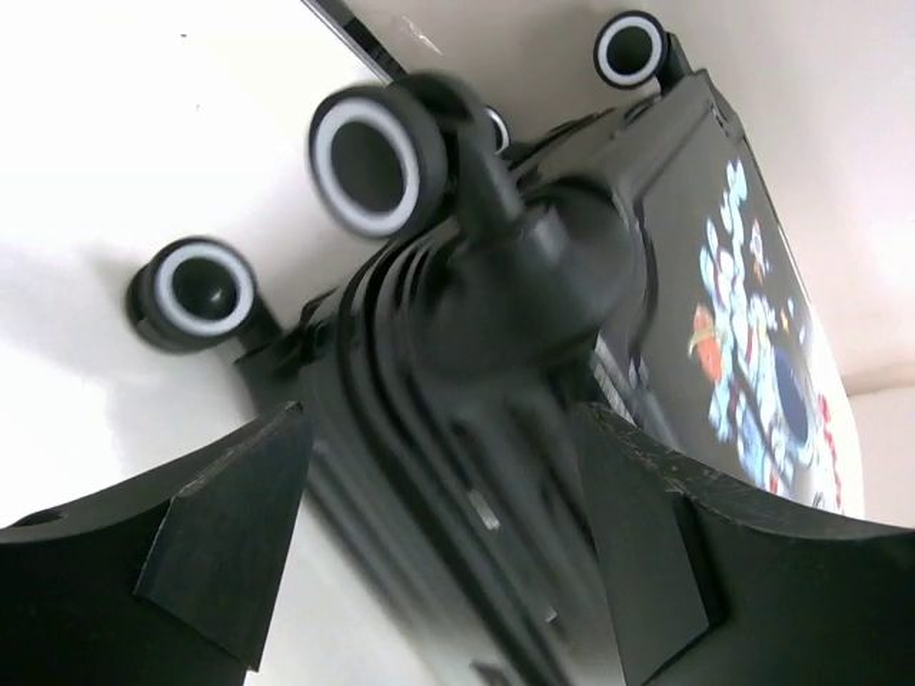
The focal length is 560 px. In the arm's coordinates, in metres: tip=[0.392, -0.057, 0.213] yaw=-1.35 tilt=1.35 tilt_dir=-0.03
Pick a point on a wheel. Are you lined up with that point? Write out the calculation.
Wheel: at (365, 160)
Where the gripper would land if lowered vertically: (148, 478)
Gap right in the image ≈ -0.011 m (measured in the arm's xy plane; from this camera angle, the point appears right of the landing spot)
Gap up in the image ≈ 0.090 m
Image right, in the arm's axes = (cos(yaw), sin(yaw)) = (cos(-1.35), sin(-1.35)) = (0.219, -0.976)
Image up, in the arm's axes = (-sin(yaw), cos(yaw)) = (0.976, 0.219)
Move = gap right × image right + gap up × image up = -0.011 × (0.219, -0.976) + 0.090 × (0.976, 0.219) = (0.085, 0.030) m
Goal = tip + move = (0.392, -0.057) + (0.085, 0.030) = (0.477, -0.027) m
Length of the move = √(0.085² + 0.030²) = 0.090 m
Lined up (within 0.02 m)? 0.090 ≥ 0.02, so no
